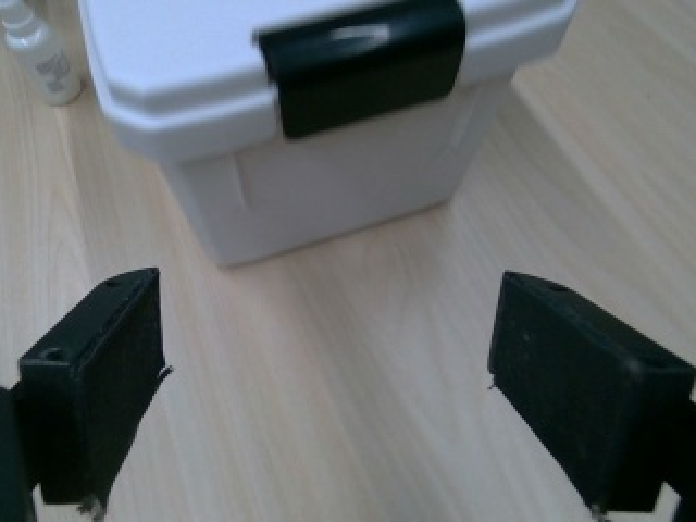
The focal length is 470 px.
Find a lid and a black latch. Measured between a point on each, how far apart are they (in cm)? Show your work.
Lid: at (185, 88), depth ≈ 14.9 cm
Black latch: at (359, 64), depth ≈ 15.1 cm
Gap in the image plane ≈ 5.6 cm
Depth gap = 15.1 - 14.9 = 0.2 cm
Straight-line distance = sqrt(gap in the image plane^2 + depth gap^2) = sqrt(5.6^2 + 0.2^2) = 5.6 cm
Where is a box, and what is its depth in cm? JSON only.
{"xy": [307, 107], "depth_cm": 15.8}
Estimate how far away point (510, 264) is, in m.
0.27
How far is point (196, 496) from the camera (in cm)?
22.8
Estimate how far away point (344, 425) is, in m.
0.24
